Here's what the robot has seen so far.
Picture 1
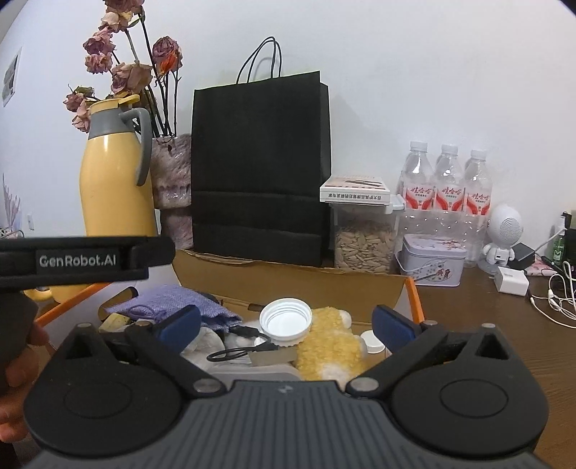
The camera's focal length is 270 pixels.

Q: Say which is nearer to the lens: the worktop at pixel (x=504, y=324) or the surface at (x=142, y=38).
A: The worktop at pixel (x=504, y=324) is nearer the lens.
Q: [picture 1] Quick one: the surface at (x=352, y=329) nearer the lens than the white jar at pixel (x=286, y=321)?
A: No
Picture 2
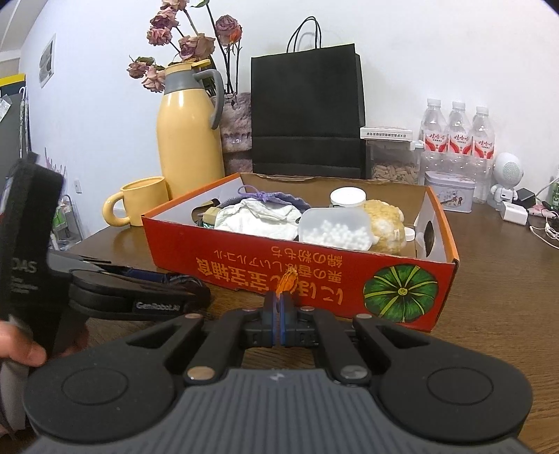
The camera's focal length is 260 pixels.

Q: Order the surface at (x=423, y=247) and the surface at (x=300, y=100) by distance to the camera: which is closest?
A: Going with the surface at (x=423, y=247).
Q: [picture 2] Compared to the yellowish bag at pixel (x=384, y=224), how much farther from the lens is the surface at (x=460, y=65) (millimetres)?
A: It's 149 millimetres deeper.
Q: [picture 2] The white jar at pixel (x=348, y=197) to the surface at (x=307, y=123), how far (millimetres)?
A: ~307 millimetres
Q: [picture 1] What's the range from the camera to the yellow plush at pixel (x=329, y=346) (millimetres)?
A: It's roughly 181 millimetres from the lens.
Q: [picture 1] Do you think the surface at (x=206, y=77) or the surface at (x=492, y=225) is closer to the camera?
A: That's the surface at (x=492, y=225).
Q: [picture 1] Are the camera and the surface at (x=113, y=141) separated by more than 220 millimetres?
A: Yes
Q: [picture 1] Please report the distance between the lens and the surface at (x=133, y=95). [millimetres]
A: Approximately 336 millimetres.
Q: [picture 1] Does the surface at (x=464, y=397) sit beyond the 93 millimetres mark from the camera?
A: No
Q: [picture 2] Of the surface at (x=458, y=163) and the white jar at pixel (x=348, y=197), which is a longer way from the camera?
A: The surface at (x=458, y=163) is farther.
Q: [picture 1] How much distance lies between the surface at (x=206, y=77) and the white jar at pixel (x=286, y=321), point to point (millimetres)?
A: Looks like 570 millimetres.
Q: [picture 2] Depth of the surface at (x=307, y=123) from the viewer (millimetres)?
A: That's 523 millimetres.
